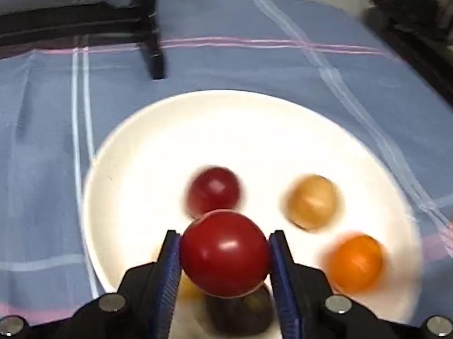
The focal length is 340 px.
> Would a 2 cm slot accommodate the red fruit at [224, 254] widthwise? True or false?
False.
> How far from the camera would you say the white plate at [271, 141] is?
31.5 cm.
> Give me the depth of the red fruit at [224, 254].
10.5 cm.
